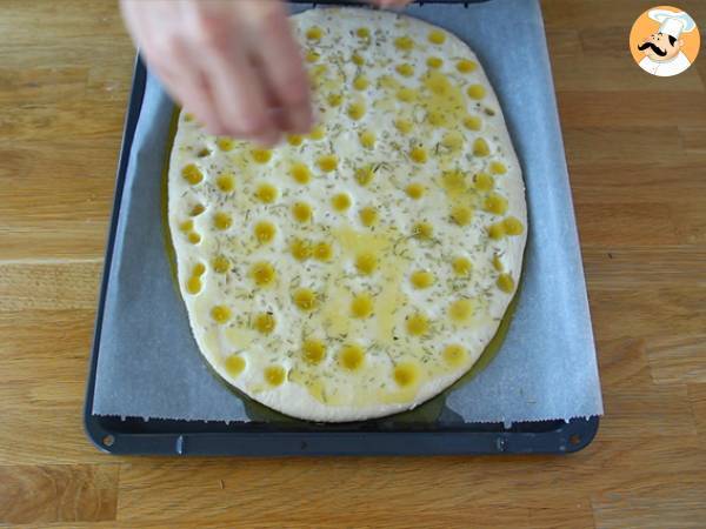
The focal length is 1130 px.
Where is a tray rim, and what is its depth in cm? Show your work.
Position in the image: (295, 437)
Edges: (98, 310), (574, 452)
Size in the image = √((574 - 98)² + (452 - 310)²) = 497 px
Actual size ≈ 37.0 cm
Distance = focal length · actual size / size in the image = 1130 · 37.0 / 497 = 84.1 cm
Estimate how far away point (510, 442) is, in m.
0.842
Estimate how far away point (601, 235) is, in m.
0.942
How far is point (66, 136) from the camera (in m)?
0.959
